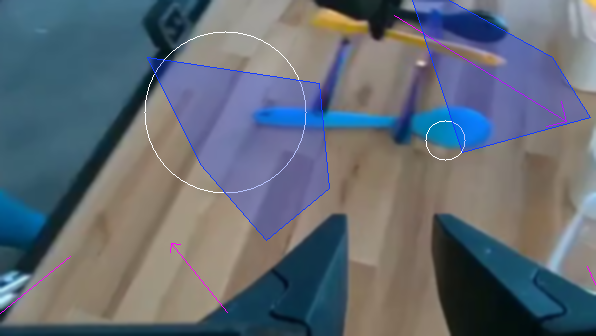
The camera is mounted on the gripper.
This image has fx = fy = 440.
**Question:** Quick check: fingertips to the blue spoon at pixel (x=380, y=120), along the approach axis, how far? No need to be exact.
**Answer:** 391 mm

